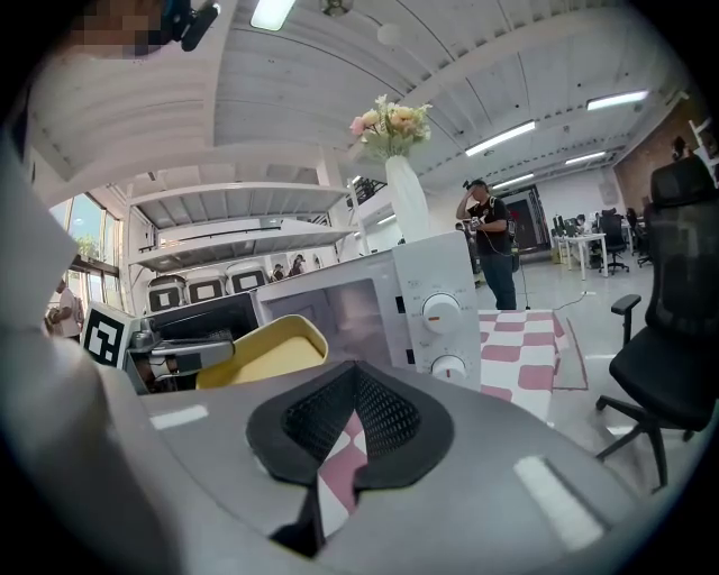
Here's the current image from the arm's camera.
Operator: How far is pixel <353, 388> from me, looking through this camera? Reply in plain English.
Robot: Seen from the camera, pixel <353, 388> lies at a depth of 9.8 cm.
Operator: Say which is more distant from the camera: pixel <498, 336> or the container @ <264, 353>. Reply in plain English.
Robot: Comparing how far pixel <498, 336> and the container @ <264, 353> are from the camera, the farther is pixel <498, 336>.
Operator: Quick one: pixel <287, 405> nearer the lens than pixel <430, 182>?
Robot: yep
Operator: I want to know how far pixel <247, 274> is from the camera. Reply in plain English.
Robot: The picture puts pixel <247, 274> at a depth of 114.0 cm.
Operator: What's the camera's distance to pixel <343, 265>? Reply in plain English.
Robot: In camera coordinates, pixel <343, 265> has a depth of 24.6 cm.
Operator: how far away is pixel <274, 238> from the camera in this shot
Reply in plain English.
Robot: The distance between the lens and pixel <274, 238> is 129.4 cm.
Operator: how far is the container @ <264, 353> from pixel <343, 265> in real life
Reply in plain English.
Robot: Straight-line distance, pixel <343, 265> to the container @ <264, 353>: 17.5 cm.
